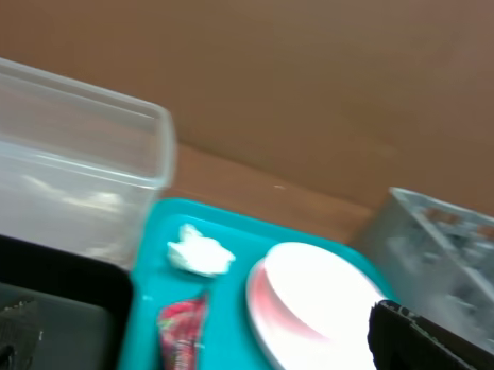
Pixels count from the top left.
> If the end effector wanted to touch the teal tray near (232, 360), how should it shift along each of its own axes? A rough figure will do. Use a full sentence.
My fingers reach the teal tray near (232, 360) once I move 0.02 metres to the right, 0.17 metres down and 0.12 metres forward.
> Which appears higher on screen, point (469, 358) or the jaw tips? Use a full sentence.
The jaw tips are higher in the photo.
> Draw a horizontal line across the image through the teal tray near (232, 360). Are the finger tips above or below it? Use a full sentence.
In the image, the finger tips are above the teal tray near (232, 360).
